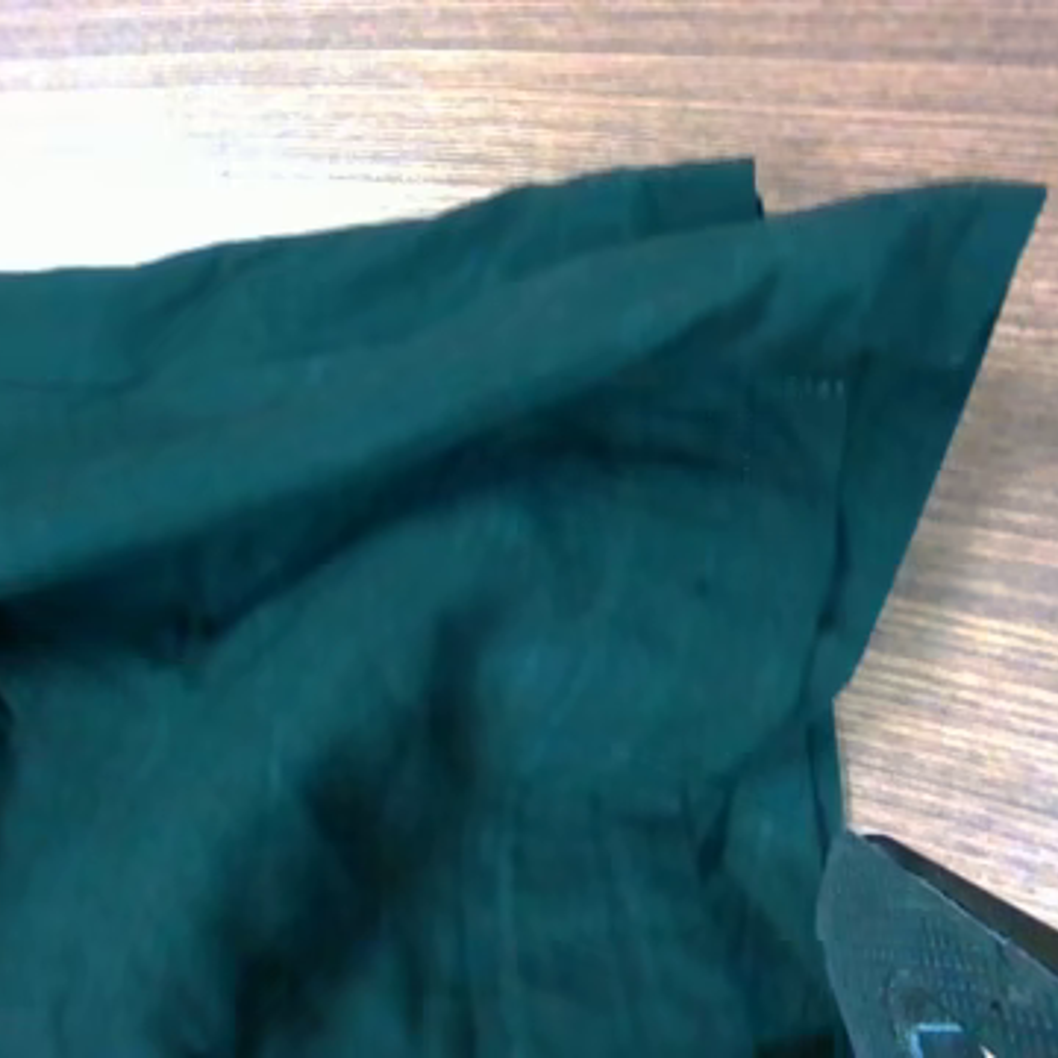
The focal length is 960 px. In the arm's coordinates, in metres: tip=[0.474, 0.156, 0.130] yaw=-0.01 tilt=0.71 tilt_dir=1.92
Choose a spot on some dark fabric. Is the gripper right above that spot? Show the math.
Dark fabric: pixel (295, 571)
Going straight down, the gripper lands at: (580, 808)
Error right in the picture: about -0.071 m
Error up in the picture: about 0.057 m
Picture right, in the arm's axes = (cos(yaw), sin(yaw)) = (cos(-0.01), sin(-0.01)) = (1.000, -0.010)
Picture up, in the arm's axes = (-sin(yaw), cos(yaw)) = (0.010, 1.000)
Move = error right * picture right + error up * picture up = -0.071 * (1.000, -0.010) + 0.057 * (0.010, 1.000) = (-0.070, 0.058) m
Goal = tip + move = (0.474, 0.156) + (-0.070, 0.058) = (0.404, 0.214) m
Distance to move = sqrt((-0.070)^2 + 0.058^2) = 0.091 m
Lined up (within 0.02 m)? 0.091 >= 0.02, so no
